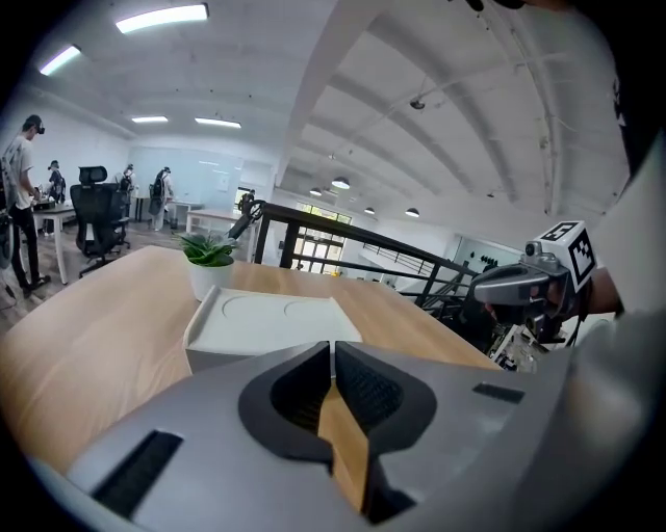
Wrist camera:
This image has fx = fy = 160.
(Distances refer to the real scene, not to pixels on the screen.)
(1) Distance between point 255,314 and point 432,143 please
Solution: 5.18m
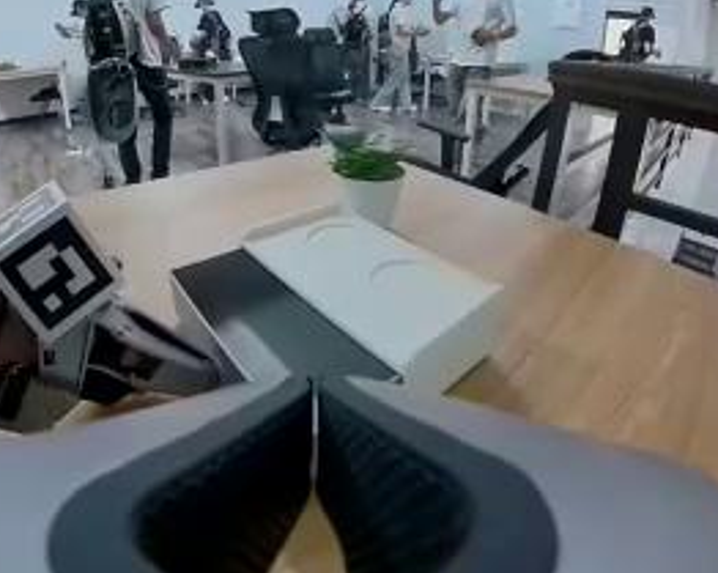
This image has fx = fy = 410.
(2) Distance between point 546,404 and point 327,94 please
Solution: 2.45m
